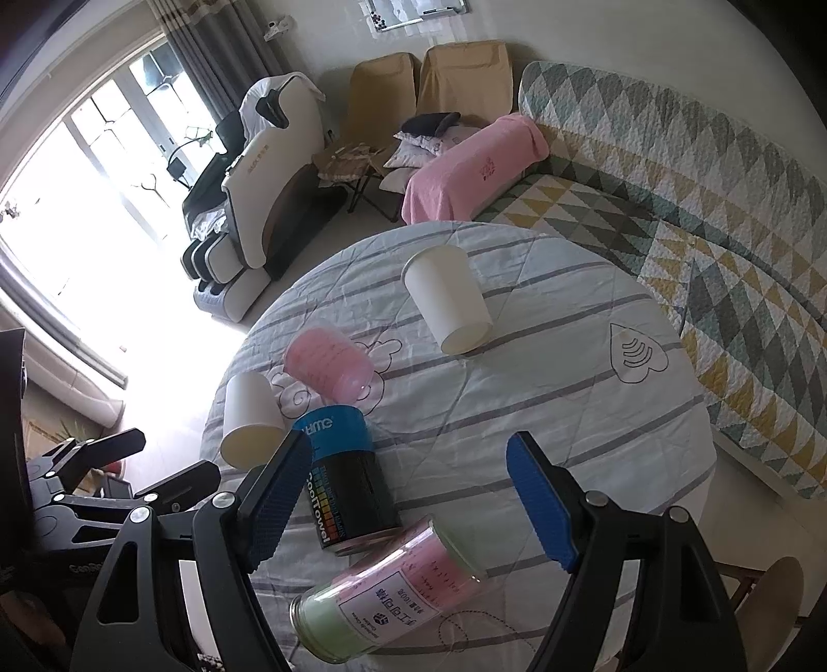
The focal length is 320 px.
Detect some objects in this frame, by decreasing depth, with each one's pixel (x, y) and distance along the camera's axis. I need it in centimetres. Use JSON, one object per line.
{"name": "white massage chair", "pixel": [274, 200], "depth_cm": 142.8}
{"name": "brown folding chair", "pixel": [382, 95], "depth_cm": 134.2}
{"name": "pillow", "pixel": [397, 181], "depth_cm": 119.9}
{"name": "pillow", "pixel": [408, 154], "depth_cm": 117.4}
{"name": "pillow", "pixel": [437, 147], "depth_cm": 107.4}
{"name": "pillow", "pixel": [433, 124], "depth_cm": 105.8}
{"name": "pink blanket", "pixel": [458, 183], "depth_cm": 77.9}
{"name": "white paper cup", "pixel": [441, 281], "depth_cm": 27.8}
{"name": "pink plastic cup", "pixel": [321, 357], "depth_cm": 27.7}
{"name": "white paper cup", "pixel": [254, 429], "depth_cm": 24.9}
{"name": "black and blue canister", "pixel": [354, 511], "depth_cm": 19.5}

